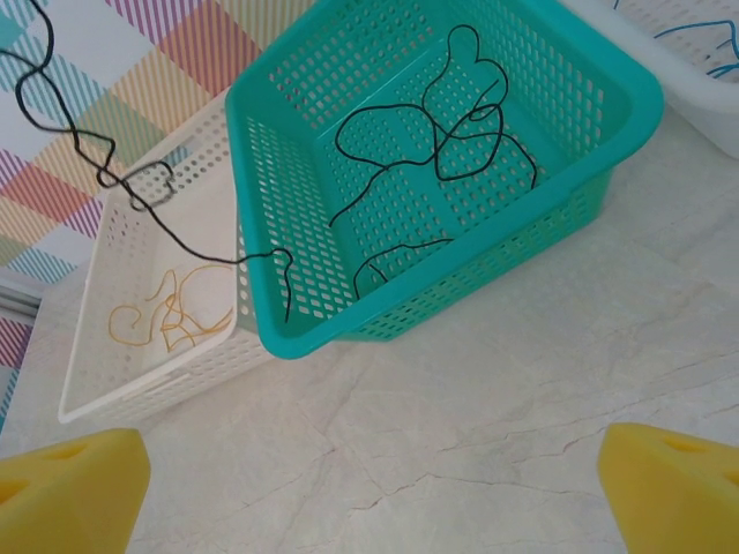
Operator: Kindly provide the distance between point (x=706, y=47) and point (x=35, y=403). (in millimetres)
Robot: 880
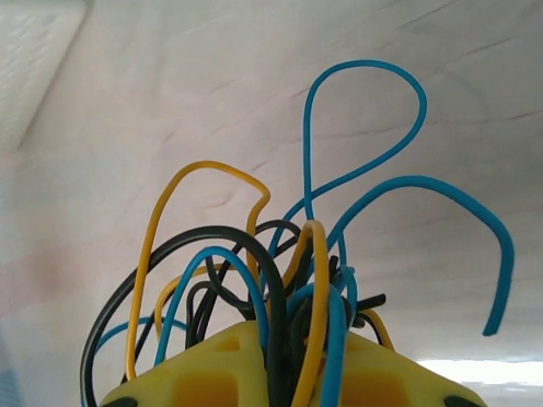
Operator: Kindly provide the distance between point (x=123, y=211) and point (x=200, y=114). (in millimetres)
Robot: 116
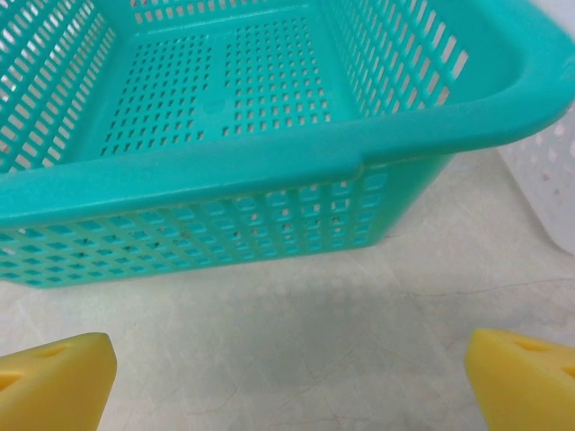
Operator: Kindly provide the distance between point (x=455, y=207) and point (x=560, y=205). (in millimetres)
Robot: 47
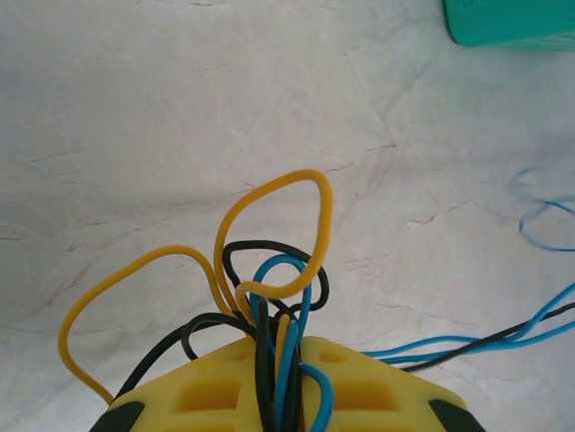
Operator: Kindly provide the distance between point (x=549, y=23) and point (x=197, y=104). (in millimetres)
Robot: 190
